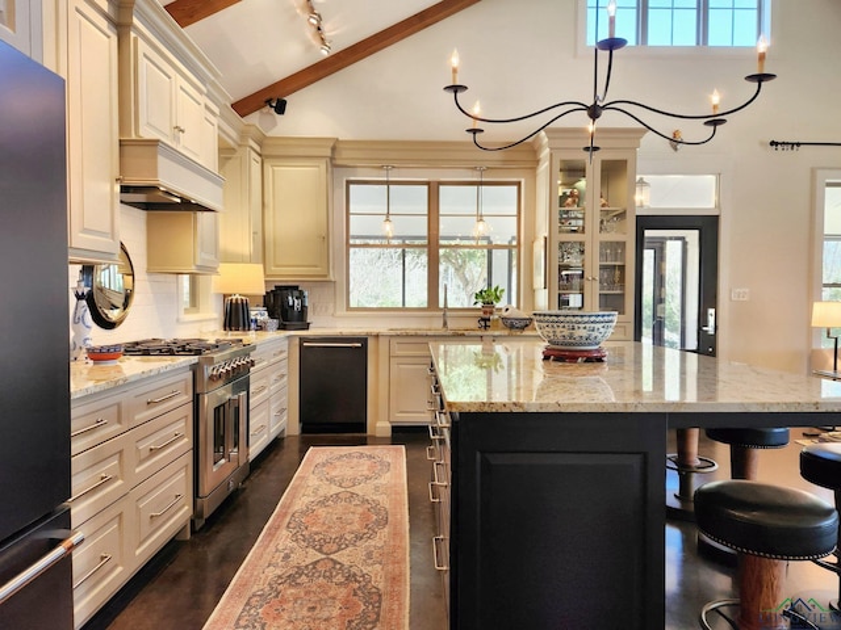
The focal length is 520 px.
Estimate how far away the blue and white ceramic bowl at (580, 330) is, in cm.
209.2
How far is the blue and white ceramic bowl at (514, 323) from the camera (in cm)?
325.4
